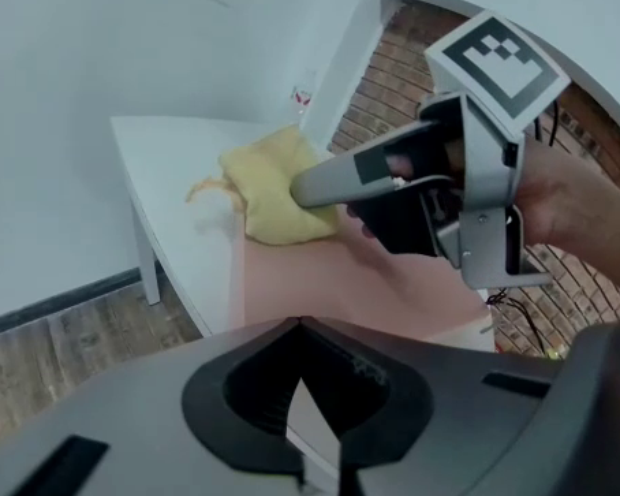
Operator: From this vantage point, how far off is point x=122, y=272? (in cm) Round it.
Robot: 68 cm
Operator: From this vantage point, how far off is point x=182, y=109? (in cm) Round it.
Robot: 43 cm
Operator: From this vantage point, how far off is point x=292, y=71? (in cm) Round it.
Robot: 56 cm
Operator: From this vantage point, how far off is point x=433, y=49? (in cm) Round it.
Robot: 7 cm
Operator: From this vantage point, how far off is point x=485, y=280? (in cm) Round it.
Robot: 11 cm
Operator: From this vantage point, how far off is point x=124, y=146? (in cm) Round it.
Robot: 23 cm
